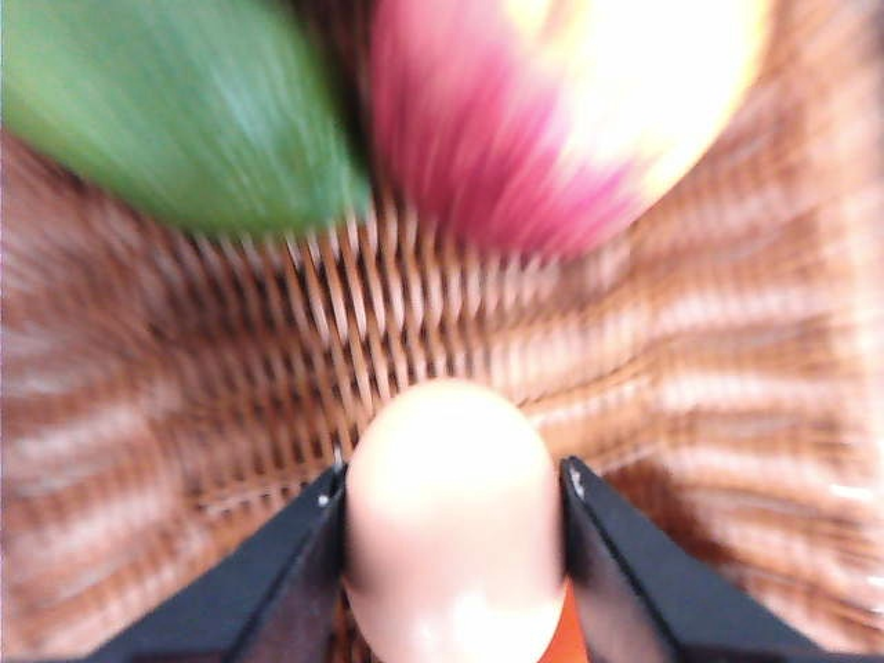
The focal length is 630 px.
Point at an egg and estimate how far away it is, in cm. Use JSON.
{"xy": [456, 553], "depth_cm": 10.2}
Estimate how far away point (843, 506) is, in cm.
14.8
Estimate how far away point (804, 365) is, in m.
0.147
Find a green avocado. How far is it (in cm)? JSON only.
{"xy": [198, 109], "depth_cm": 12.5}
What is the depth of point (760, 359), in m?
0.156
